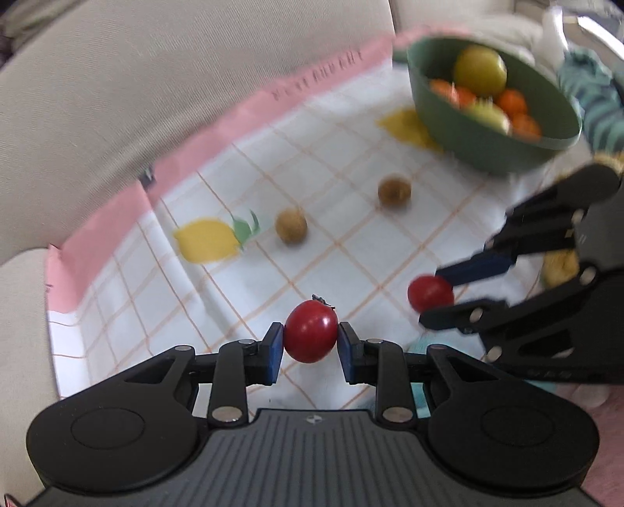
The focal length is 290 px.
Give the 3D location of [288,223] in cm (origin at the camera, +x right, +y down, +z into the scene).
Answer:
(-2.0, -2.9, 22.5)

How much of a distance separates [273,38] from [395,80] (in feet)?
0.630

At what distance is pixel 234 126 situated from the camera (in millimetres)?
310

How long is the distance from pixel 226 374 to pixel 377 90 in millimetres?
353

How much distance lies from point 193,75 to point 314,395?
0.400 meters

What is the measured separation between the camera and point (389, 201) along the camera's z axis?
0.754 ft

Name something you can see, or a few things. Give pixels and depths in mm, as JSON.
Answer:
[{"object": "green bowl", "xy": [480, 144], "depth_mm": 201}, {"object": "red tomato", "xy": [311, 336], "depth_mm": 133}]

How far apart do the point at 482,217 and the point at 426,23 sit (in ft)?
1.782

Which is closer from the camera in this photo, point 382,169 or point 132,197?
point 382,169

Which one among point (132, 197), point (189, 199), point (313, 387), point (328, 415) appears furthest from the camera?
point (132, 197)

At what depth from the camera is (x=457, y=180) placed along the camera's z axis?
0.793 feet

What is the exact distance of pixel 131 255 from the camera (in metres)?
0.263

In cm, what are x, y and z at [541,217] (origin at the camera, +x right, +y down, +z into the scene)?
(13.3, -2.5, 13.0)

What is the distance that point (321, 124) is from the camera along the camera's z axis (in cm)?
29.1

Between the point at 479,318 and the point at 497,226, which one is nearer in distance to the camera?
the point at 479,318

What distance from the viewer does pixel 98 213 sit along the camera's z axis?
314 millimetres

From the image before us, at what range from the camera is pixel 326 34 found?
37.1cm

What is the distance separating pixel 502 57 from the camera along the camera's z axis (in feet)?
0.756
